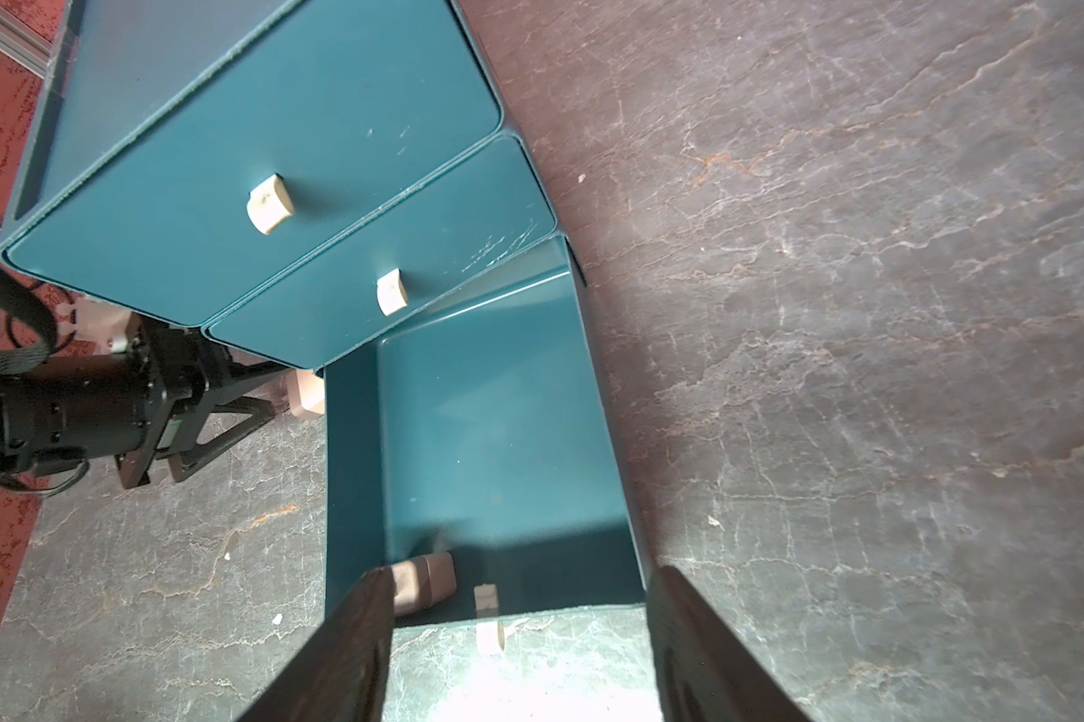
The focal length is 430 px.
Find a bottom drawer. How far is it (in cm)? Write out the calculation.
Location: (472, 465)
Edges: (329, 445), (606, 419)
Size in the image = √((606 - 329)² + (445 - 419)²) = 278 px
Actual size ≈ 19.0 cm
Distance = focal length · actual size / size in the image = 430 · 19.0 / 278 = 29.4 cm
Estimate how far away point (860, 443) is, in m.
0.224
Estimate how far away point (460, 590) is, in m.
0.279
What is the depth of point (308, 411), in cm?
35.5
